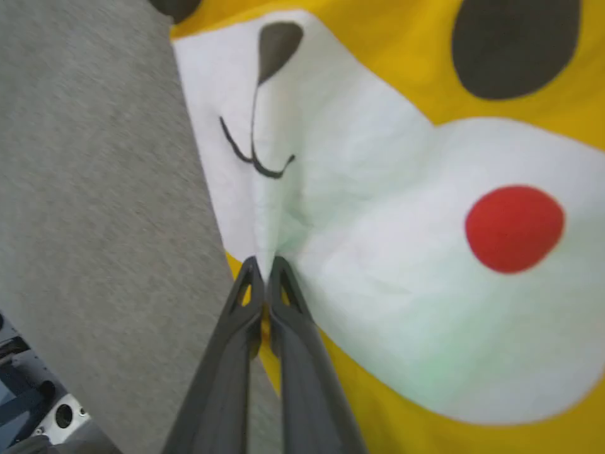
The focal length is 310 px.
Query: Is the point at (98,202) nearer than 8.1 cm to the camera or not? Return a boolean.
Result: false
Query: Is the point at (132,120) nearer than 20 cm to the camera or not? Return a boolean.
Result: true
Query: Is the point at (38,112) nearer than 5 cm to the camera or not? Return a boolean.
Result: false
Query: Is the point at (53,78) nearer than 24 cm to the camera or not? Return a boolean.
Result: true
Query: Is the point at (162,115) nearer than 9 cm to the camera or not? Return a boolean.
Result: false
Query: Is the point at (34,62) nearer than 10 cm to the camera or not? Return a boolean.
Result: false
